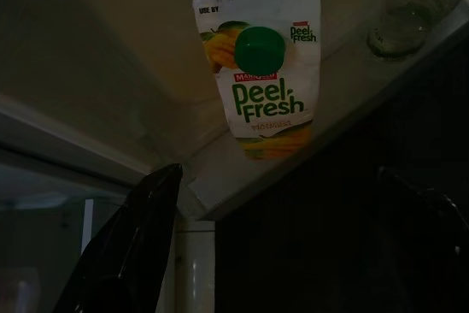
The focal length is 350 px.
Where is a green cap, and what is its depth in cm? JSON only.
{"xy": [260, 48], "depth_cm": 14.6}
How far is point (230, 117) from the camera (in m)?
0.197
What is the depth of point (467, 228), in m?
0.073
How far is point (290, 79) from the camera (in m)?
0.168
